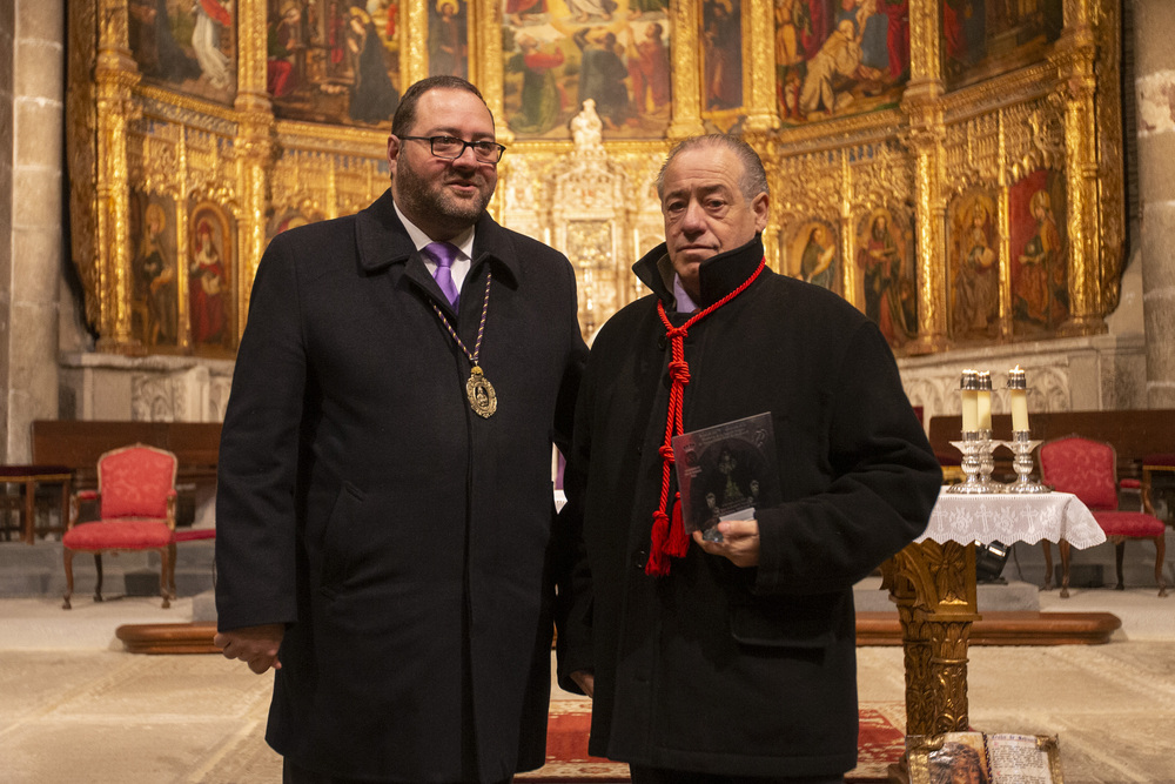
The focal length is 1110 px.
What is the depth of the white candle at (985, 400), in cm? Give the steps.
Opposite edges: (984, 370), (984, 435)
Physical span ≈ 24.6 cm
Span in the image = 435 - 370 = 65 px
Distance = focal length * physical span / span in the image = 1110 * 24.6 / 65 = 420.1 cm
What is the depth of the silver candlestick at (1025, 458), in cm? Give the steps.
Opposite edges: (1026, 430), (1026, 493)
Physical span ≈ 23.8 cm
Span in the image = 493 - 430 = 63 px
Distance = focal length * physical span / span in the image = 1110 * 23.8 / 63 = 419.3 cm
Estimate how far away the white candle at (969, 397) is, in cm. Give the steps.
Opposite edges: (969, 369), (969, 433)
Physical span ≈ 24.4 cm
Span in the image = 433 - 369 = 64 px
Distance = focal length * physical span / span in the image = 1110 * 24.4 / 64 = 423.2 cm
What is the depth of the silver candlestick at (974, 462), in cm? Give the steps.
Opposite edges: (971, 431), (971, 494)
Physical span ≈ 23.5 cm
Span in the image = 494 - 431 = 63 px
Distance = focal length * physical span / span in the image = 1110 * 23.5 / 63 = 414.0 cm
